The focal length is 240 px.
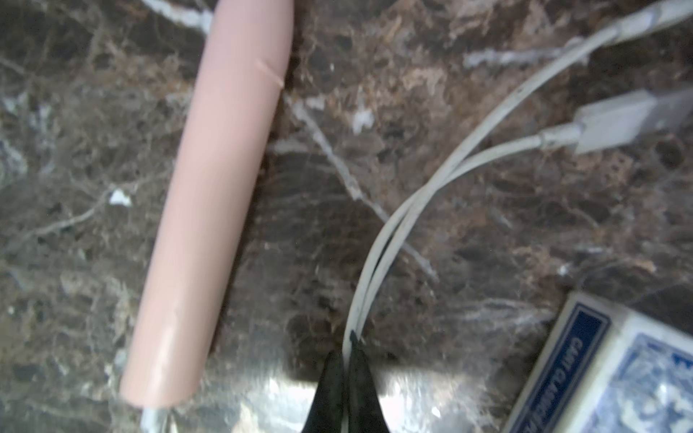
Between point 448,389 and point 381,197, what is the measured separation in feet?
0.246

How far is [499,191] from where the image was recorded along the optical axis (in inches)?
3.50

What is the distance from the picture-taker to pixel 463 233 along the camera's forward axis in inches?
3.57

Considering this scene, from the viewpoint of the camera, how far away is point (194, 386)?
0.288 feet

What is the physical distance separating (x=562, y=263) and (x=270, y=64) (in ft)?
0.393

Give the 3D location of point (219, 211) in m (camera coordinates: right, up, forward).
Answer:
(-0.039, 0.003, 0.078)

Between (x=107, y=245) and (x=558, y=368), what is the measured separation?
0.579ft

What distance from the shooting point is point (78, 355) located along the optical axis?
10.4 cm

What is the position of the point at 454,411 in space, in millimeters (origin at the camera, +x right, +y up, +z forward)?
(44, -70, 96)

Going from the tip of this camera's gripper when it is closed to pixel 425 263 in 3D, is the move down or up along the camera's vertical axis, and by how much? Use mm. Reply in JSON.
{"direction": "up", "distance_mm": 36}

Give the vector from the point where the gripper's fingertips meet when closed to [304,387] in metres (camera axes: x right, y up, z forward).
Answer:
(-0.017, -0.012, 0.004)

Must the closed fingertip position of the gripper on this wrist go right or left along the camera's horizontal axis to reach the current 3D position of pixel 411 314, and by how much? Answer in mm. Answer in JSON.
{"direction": "right", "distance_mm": 26}

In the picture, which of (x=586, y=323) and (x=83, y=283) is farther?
(x=83, y=283)

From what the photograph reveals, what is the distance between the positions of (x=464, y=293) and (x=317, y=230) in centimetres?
6.0

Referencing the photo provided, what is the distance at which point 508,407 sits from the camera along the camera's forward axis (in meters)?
0.094

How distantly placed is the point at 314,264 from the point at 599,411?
0.100 m

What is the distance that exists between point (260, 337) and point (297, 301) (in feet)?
0.070

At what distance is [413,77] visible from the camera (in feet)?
0.288

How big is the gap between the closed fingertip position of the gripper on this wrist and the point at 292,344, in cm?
2.2

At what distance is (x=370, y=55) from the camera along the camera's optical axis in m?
0.088

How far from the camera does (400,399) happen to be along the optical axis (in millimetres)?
97

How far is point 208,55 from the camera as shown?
0.074 m

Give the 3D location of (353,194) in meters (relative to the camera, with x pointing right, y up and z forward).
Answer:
(0.004, 0.010, 0.092)
